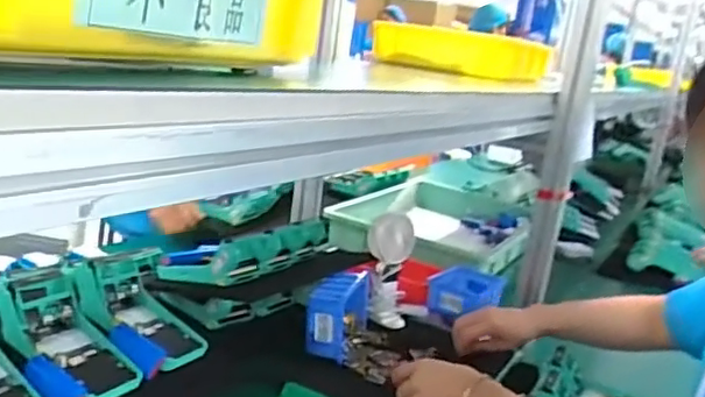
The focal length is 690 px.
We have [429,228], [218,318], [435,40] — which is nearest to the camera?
[218,318]

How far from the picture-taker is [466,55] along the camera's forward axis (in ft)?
4.16

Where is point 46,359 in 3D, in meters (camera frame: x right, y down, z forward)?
(-0.308, 0.161, 0.679)

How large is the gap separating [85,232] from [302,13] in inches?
66.92

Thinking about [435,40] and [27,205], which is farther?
[435,40]

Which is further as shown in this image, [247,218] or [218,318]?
[247,218]

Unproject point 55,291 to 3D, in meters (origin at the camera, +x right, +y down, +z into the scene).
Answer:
(-0.337, 0.106, 0.771)

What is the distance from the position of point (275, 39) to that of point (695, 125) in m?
0.45

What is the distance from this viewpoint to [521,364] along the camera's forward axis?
3.688ft

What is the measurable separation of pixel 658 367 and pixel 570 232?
0.96 m

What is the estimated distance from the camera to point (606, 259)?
178.7 centimetres

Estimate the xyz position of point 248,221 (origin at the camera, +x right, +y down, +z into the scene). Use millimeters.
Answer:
(-216, 49, 1436)

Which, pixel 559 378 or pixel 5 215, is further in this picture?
pixel 559 378

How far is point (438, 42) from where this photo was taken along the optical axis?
1.29 metres

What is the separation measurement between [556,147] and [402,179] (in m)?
0.86

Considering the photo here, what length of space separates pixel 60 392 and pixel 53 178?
0.46 meters

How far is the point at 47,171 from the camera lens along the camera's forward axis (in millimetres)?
278

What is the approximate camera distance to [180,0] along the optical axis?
1.214 feet

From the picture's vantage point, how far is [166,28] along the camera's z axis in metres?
0.37

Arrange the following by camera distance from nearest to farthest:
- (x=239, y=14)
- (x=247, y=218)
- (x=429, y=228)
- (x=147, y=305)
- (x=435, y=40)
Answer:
1. (x=239, y=14)
2. (x=147, y=305)
3. (x=435, y=40)
4. (x=247, y=218)
5. (x=429, y=228)

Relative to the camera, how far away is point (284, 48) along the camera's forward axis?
20.46 inches

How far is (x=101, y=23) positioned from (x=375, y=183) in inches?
59.51

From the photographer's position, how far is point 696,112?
0.72 m
